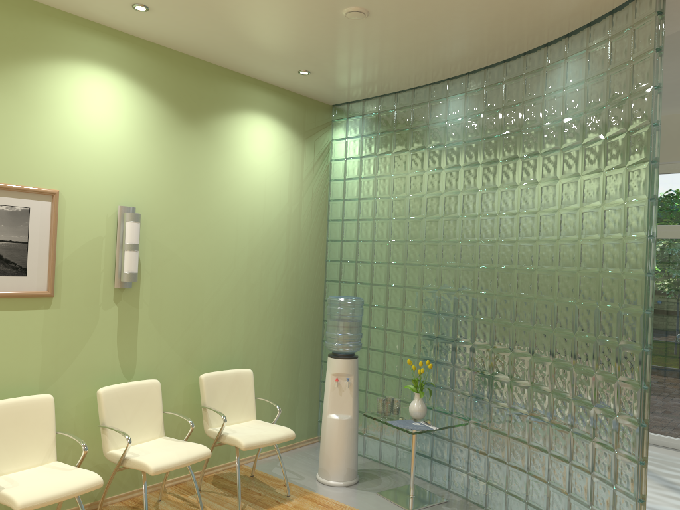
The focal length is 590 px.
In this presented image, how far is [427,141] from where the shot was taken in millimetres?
5041

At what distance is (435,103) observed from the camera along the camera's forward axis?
5.00m

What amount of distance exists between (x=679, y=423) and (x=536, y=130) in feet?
13.1

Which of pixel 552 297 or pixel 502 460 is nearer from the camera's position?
pixel 552 297

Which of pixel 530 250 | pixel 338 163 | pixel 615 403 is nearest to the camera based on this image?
pixel 615 403

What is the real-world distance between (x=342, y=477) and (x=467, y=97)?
10.5 feet

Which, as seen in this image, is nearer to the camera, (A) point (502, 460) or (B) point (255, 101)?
(A) point (502, 460)

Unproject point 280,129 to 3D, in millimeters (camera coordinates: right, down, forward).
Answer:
(-541, -1145, 5356)

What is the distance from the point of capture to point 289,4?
360cm

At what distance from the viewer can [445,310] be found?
15.8ft

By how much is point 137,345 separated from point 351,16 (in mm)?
2735

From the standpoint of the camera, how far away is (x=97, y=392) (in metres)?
3.93

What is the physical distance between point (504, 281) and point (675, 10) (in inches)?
78.4

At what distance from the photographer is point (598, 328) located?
3482 mm

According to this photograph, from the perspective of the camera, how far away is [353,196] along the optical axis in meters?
5.66

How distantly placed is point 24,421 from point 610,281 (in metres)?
3.58

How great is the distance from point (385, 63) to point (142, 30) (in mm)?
1797

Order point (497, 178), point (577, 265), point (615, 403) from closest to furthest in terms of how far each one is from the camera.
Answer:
point (615, 403), point (577, 265), point (497, 178)

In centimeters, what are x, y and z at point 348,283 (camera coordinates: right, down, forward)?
(8, 28, 566)

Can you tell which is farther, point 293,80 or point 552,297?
point 293,80

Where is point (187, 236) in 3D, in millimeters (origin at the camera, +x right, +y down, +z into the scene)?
(-1196, -143, 4623)

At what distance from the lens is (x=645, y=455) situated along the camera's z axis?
3117 mm

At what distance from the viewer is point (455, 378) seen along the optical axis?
15.4ft
